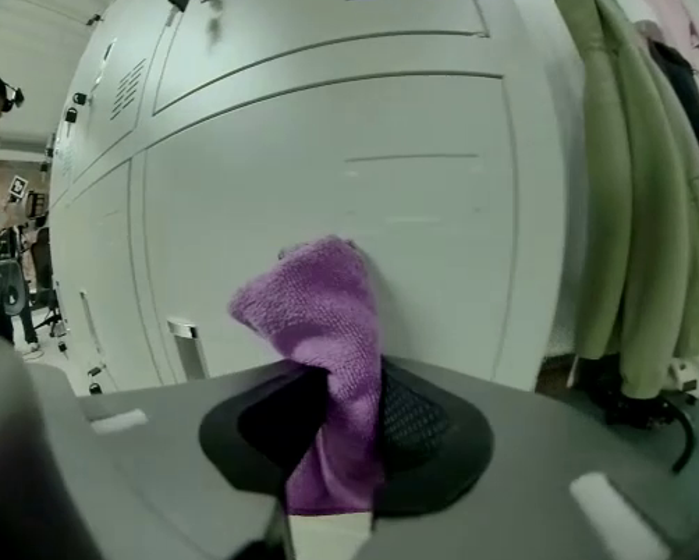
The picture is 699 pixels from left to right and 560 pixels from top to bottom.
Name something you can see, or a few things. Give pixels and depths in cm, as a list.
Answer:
- cloth (319, 318): 8.5 cm

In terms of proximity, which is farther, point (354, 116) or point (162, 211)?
point (162, 211)

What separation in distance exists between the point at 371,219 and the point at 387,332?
5.9 cm

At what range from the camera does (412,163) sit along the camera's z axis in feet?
0.285

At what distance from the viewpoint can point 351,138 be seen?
0.089 meters

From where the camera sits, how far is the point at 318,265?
89 mm

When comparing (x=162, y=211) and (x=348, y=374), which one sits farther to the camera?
(x=162, y=211)

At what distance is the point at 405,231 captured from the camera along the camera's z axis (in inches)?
3.76

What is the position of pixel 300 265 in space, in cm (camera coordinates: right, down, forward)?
(-2.1, -0.6, 8.8)

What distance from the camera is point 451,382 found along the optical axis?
0.241ft

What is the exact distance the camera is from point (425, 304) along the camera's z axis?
10.2cm

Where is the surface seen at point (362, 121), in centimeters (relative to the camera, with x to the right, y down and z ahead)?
(0.6, -7.7, 8.6)

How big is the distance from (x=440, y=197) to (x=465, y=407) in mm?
85

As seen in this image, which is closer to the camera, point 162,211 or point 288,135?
point 288,135

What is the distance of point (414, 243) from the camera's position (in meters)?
0.096

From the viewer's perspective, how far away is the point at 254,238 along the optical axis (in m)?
0.112

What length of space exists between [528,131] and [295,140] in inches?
4.79
